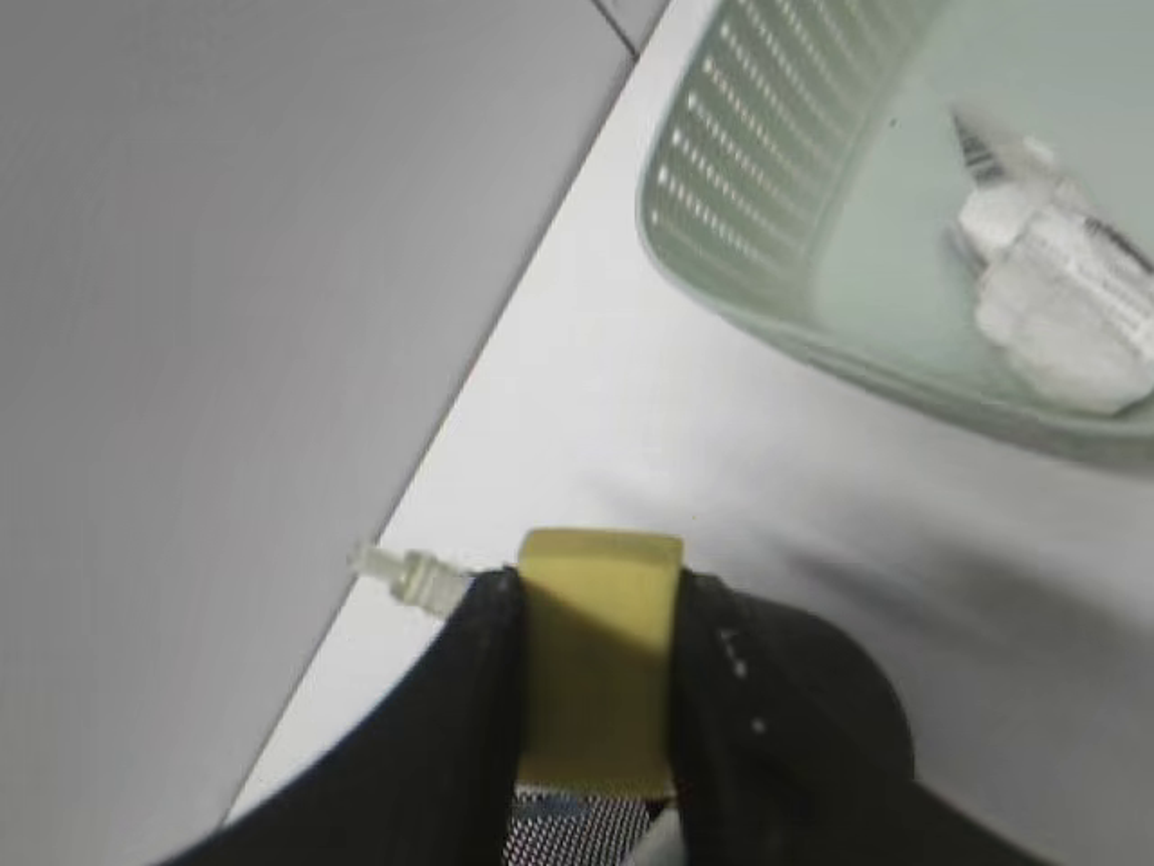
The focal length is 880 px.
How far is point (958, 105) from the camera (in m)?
0.284
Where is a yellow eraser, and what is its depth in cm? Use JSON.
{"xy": [595, 693], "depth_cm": 10.6}
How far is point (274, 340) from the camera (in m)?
0.275
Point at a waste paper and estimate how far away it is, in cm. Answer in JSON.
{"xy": [1064, 291], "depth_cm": 24.3}
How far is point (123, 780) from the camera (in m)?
0.289
